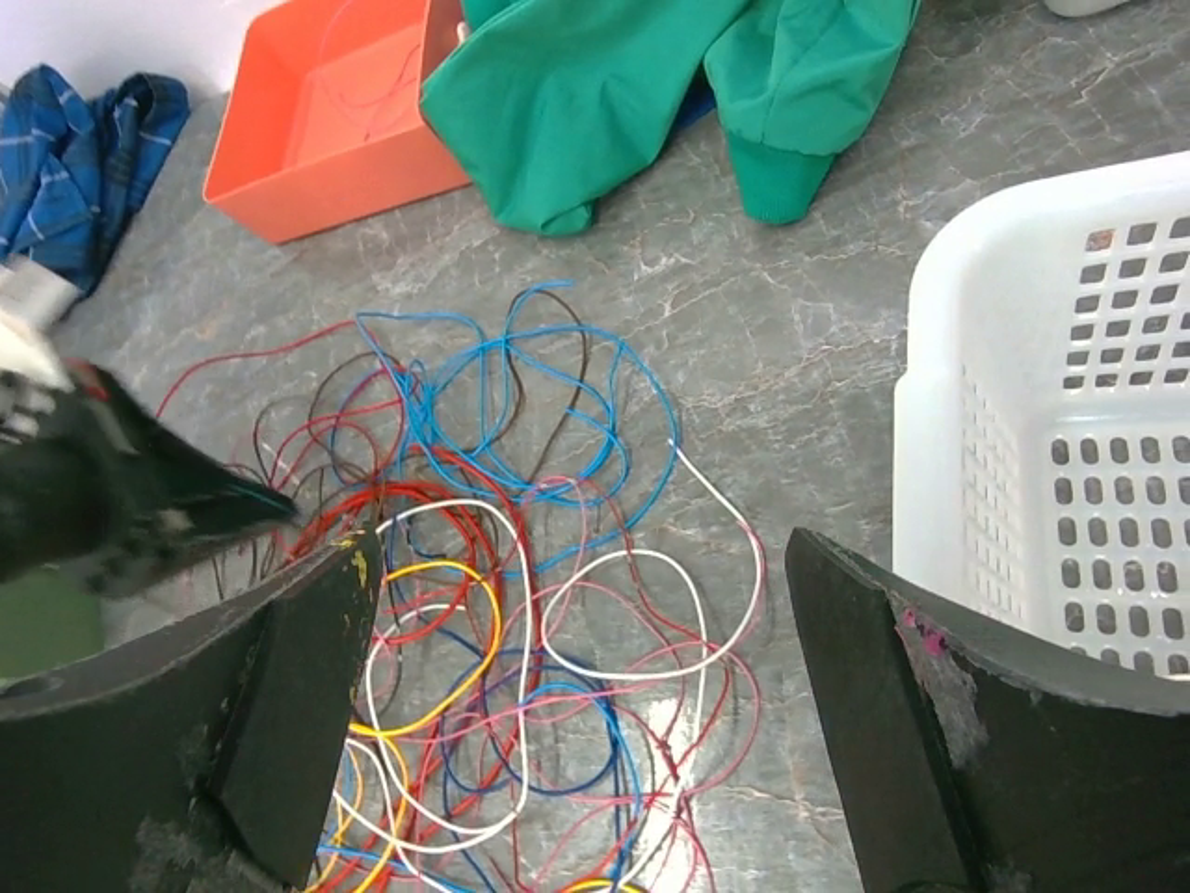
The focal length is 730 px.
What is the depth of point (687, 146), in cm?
41.7
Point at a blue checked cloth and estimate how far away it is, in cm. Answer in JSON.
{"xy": [80, 162], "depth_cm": 64.3}
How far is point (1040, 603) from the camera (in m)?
0.263
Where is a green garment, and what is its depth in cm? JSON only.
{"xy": [555, 103], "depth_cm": 39.5}
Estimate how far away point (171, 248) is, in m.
0.626
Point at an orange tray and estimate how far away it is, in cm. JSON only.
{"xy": [341, 64], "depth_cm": 59.9}
